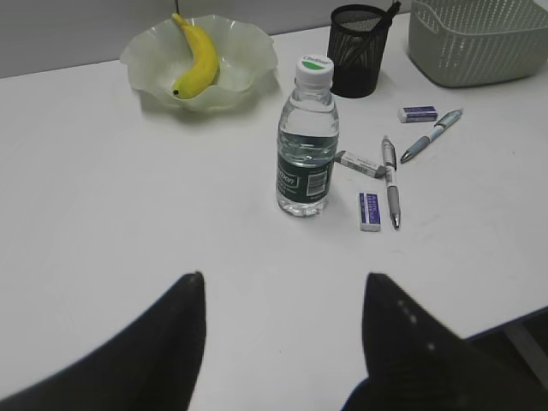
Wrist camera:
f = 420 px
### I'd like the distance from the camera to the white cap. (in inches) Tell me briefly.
Roughly 13.5 inches from the viewpoint.

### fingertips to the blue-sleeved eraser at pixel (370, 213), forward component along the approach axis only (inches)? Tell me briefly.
Roughly 12.2 inches ahead of the tips.

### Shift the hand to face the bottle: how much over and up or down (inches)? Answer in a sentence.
Go 1.0 inches to the right and 0.0 inches up.

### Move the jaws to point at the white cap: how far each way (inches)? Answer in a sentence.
Jog 1.1 inches to the right and 1.8 inches up.

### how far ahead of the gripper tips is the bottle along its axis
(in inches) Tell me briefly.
Close to 10.5 inches.

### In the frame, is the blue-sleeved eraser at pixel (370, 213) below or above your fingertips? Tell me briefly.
In the frame, the blue-sleeved eraser at pixel (370, 213) is above the fingertips.

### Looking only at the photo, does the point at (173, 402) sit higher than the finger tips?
No.

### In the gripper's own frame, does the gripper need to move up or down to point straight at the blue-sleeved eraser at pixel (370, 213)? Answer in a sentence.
For pointing at the blue-sleeved eraser at pixel (370, 213), the required vertical shift in the end effector's frame is down.

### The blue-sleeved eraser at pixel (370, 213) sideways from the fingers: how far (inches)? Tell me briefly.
Should be 3.8 inches to the right.

